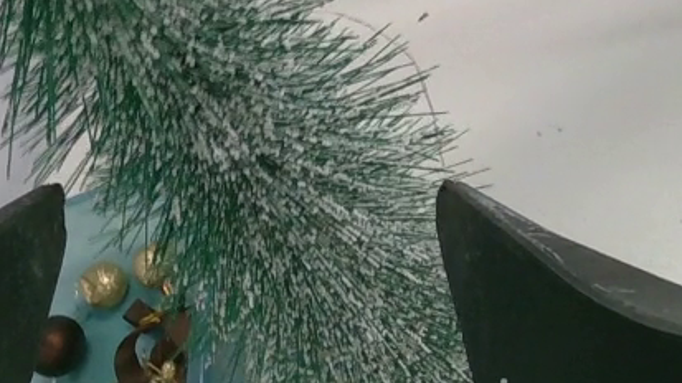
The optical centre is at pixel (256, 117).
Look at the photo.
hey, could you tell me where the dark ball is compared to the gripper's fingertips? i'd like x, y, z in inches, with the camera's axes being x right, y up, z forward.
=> (-5.9, -6.3, 13.8)
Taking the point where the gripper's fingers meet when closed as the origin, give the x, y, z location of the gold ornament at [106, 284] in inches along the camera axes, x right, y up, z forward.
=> (-4.7, -4.7, 14.7)
